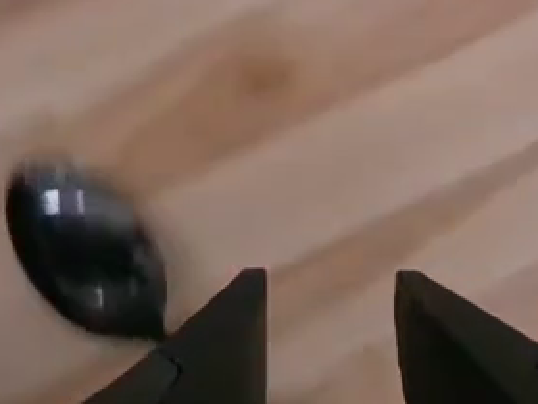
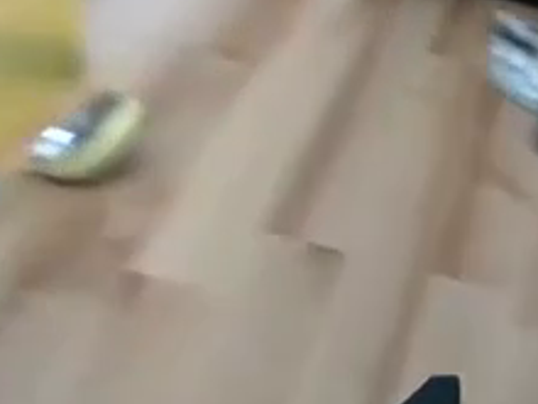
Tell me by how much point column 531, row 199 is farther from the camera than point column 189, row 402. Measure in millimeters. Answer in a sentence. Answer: From the camera, point column 531, row 199 is more distant than point column 189, row 402 by 85 millimeters.
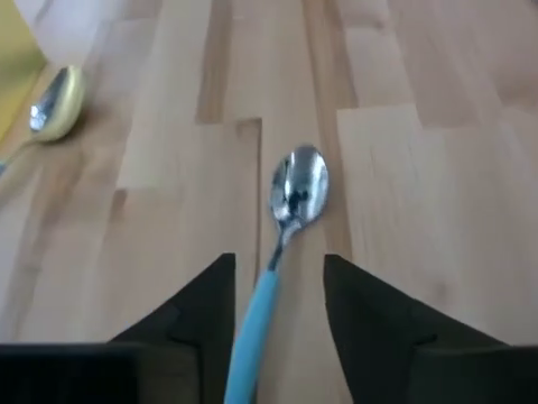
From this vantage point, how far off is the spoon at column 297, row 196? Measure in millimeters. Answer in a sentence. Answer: The range from the camera to the spoon at column 297, row 196 is 177 millimeters.
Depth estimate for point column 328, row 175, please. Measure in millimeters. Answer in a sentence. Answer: Measured from the camera, point column 328, row 175 is 193 millimeters away.
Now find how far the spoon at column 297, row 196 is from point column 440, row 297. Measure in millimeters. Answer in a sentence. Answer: The distance separating point column 440, row 297 and the spoon at column 297, row 196 is roughly 75 millimeters.
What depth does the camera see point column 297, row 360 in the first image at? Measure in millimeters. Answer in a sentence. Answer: The distance between the lens and point column 297, row 360 in the first image is 252 millimeters.
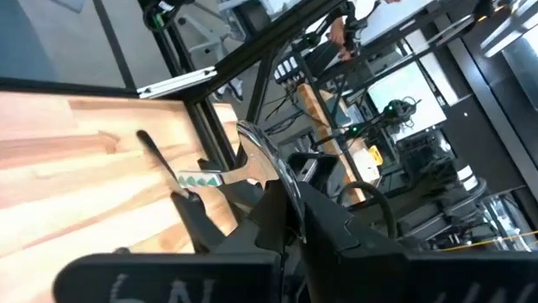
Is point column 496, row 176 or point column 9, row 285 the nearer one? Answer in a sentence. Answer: For point column 496, row 176 versus point column 9, row 285, closer to the camera is point column 9, row 285.
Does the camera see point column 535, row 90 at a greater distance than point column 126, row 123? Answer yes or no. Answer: Yes.
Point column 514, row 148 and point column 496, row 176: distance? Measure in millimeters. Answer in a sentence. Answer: In the real scene, point column 514, row 148 and point column 496, row 176 are separated by 391 millimeters, point to point.
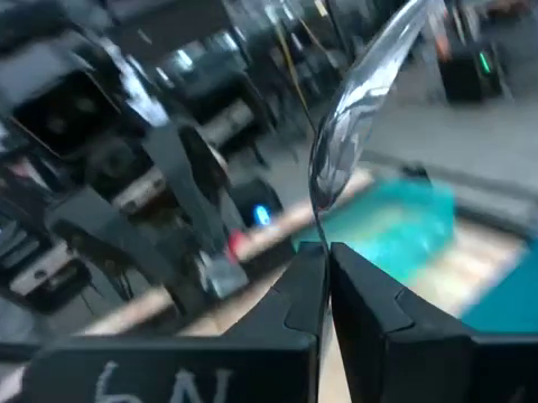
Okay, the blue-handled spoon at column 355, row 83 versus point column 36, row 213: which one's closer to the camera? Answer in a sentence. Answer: From the camera's viewpoint, the closer of the blue-handled spoon at column 355, row 83 and point column 36, row 213 is the blue-handled spoon at column 355, row 83.
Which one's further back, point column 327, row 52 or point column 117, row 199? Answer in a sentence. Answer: Given point column 327, row 52 and point column 117, row 199, the farther one from the lens is point column 327, row 52.
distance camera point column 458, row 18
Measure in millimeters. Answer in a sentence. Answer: The distance from the camera to point column 458, row 18 is 3363 millimeters.
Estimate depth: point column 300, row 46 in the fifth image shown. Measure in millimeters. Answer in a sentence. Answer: Measured from the camera, point column 300, row 46 in the fifth image shown is 4221 millimeters away.
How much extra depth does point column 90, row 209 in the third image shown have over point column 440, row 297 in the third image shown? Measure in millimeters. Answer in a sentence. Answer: The difference in camera distance, point column 90, row 209 in the third image shown minus point column 440, row 297 in the third image shown, is 49 millimeters.
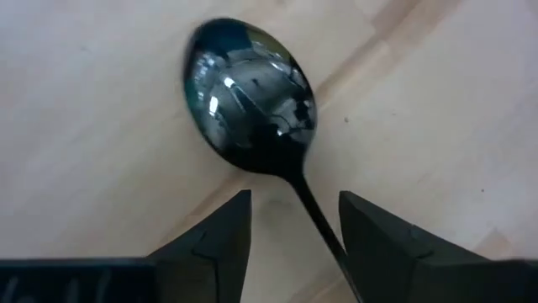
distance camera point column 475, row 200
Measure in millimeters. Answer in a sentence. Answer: From the viewpoint of this photo, point column 475, row 200 is 125 millimeters away.
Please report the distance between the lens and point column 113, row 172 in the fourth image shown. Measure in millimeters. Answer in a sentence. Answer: The distance between the camera and point column 113, row 172 in the fourth image shown comes out to 406 millimeters.
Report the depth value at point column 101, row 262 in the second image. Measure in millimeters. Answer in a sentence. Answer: The range from the camera to point column 101, row 262 in the second image is 388 millimeters.
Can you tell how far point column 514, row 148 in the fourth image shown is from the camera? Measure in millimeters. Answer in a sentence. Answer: The image puts point column 514, row 148 in the fourth image shown at a depth of 3298 millimeters.
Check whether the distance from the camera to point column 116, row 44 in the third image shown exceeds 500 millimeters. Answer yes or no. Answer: No.
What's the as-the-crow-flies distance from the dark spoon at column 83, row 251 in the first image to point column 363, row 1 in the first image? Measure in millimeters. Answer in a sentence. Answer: The distance of the dark spoon at column 83, row 251 in the first image from point column 363, row 1 in the first image is about 129 millimeters.
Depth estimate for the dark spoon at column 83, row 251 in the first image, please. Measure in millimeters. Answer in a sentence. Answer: The camera is separated from the dark spoon at column 83, row 251 in the first image by 214 millimeters.
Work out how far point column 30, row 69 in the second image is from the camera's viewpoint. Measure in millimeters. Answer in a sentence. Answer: The range from the camera to point column 30, row 69 in the second image is 456 millimeters.
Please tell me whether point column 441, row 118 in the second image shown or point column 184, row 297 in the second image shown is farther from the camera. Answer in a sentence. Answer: Of point column 441, row 118 in the second image shown and point column 184, row 297 in the second image shown, the more distant from the viewpoint is point column 441, row 118 in the second image shown.
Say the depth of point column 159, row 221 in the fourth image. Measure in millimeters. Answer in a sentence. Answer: Point column 159, row 221 in the fourth image appears at a camera distance of 434 millimeters.
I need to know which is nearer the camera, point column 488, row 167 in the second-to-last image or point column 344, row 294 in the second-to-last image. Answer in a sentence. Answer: In the comparison between point column 488, row 167 in the second-to-last image and point column 344, row 294 in the second-to-last image, the closer to the camera is point column 344, row 294 in the second-to-last image.
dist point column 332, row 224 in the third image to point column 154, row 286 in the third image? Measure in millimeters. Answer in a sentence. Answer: In the real scene, point column 332, row 224 in the third image and point column 154, row 286 in the third image are separated by 92 millimeters, point to point.
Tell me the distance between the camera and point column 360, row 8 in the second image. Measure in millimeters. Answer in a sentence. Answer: The camera sees point column 360, row 8 in the second image at a depth of 554 millimeters.
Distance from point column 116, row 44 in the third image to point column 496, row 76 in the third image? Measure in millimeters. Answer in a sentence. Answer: From point column 496, row 76 in the third image to point column 116, row 44 in the third image it is 267 millimeters.
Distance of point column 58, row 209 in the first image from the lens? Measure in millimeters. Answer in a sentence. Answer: The distance between the camera and point column 58, row 209 in the first image comes out to 215 millimeters.
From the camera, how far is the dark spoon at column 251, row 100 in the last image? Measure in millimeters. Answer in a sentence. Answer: The camera is separated from the dark spoon at column 251, row 100 in the last image by 95 millimeters.
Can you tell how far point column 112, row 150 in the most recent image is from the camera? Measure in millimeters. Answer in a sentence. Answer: The image puts point column 112, row 150 in the most recent image at a depth of 109 millimeters.
